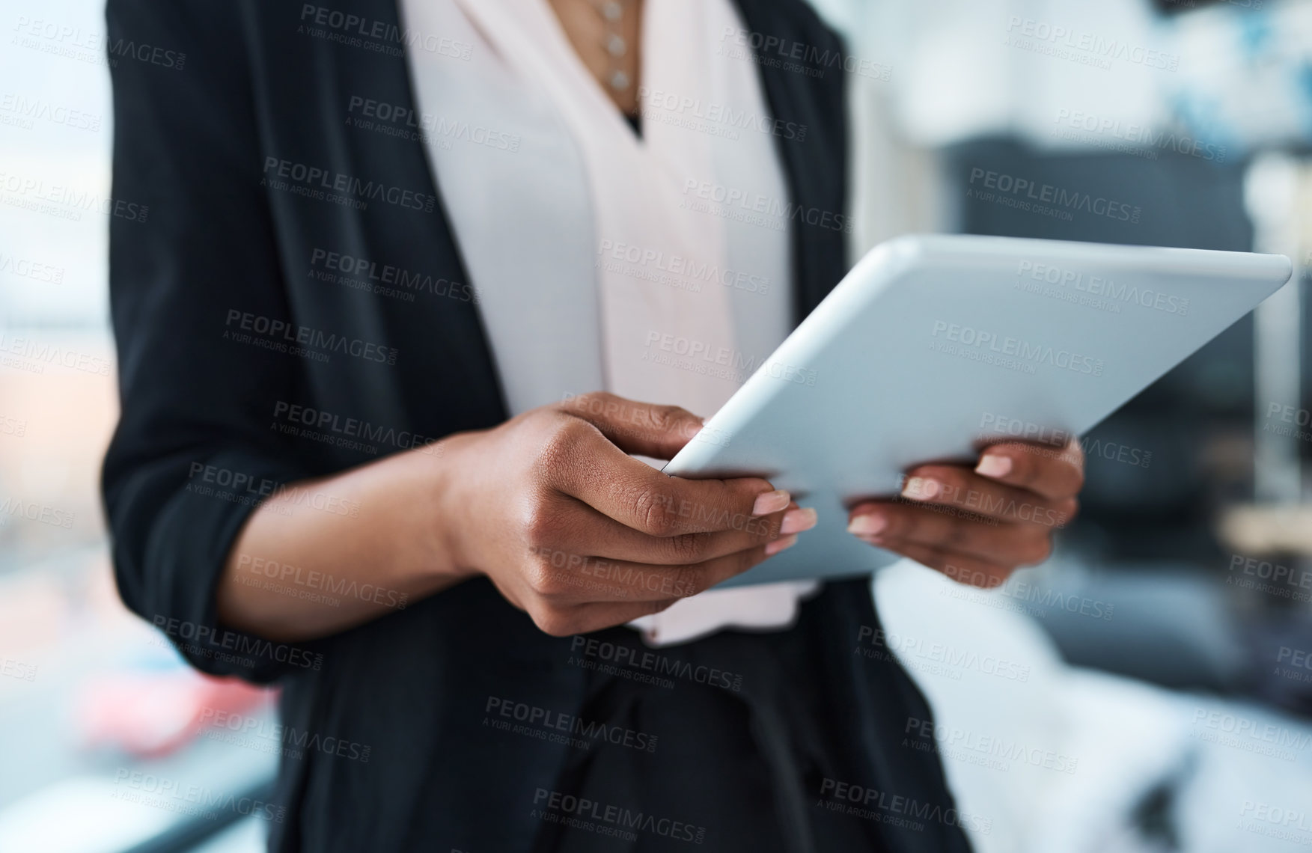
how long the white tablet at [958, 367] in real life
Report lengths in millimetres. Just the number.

240

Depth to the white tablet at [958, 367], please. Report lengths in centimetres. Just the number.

38.8

